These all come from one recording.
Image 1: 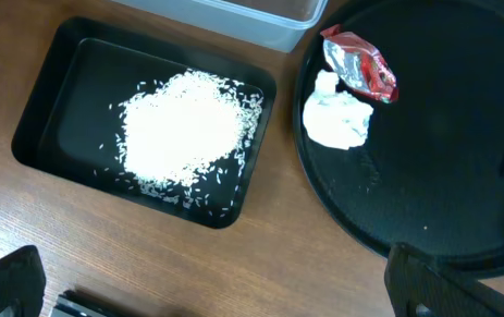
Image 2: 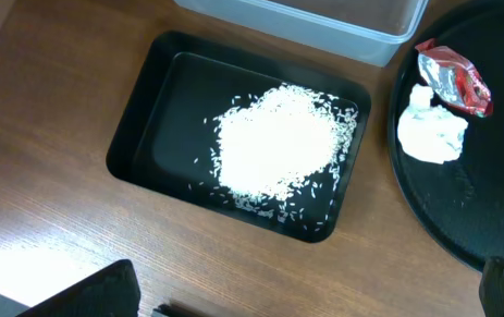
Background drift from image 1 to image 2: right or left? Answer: right
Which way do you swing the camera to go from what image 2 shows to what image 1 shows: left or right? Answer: right
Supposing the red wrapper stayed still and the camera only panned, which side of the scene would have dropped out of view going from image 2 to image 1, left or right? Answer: left
